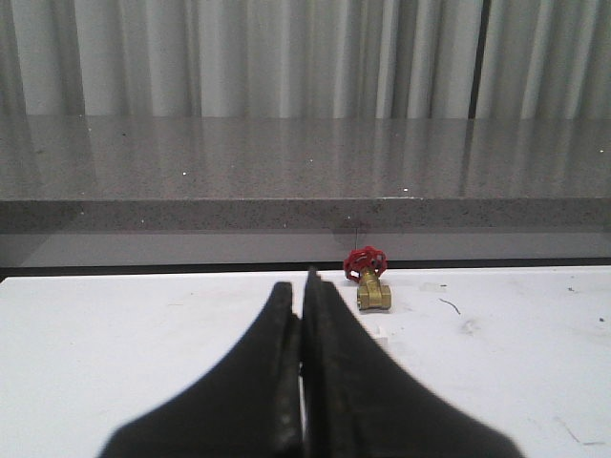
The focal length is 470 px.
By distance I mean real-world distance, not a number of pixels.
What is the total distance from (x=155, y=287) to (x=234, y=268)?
0.098 metres

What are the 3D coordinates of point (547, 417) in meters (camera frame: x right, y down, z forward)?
(0.185, 0.161, 0.362)

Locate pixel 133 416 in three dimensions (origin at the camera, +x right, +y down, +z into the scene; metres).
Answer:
(-0.130, 0.157, 0.355)

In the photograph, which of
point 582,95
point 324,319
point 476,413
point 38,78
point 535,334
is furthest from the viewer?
point 582,95

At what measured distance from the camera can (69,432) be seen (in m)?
0.339

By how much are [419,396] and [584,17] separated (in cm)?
133.9

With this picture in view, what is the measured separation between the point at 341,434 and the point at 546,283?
579mm

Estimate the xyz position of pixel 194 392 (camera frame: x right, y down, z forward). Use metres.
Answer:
(-0.017, 0.028, 0.071)

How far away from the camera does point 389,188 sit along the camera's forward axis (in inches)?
23.72

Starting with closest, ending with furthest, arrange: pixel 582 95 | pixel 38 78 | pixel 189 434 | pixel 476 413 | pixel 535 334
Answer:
pixel 189 434 < pixel 476 413 < pixel 535 334 < pixel 38 78 < pixel 582 95

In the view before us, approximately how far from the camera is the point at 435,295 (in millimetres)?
536

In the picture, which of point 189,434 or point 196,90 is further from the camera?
point 196,90

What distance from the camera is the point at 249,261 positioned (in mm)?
590

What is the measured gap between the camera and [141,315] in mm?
487

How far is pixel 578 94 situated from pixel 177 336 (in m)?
1.164

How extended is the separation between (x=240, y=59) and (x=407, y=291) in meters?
0.790

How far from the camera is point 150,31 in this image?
1.063 meters

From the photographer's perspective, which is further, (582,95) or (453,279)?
(582,95)

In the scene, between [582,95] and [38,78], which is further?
[582,95]

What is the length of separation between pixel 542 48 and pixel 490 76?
0.136 metres

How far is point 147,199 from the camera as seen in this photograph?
549mm

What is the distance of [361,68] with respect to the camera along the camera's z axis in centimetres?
115.4

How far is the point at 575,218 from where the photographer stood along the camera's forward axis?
58.8 cm
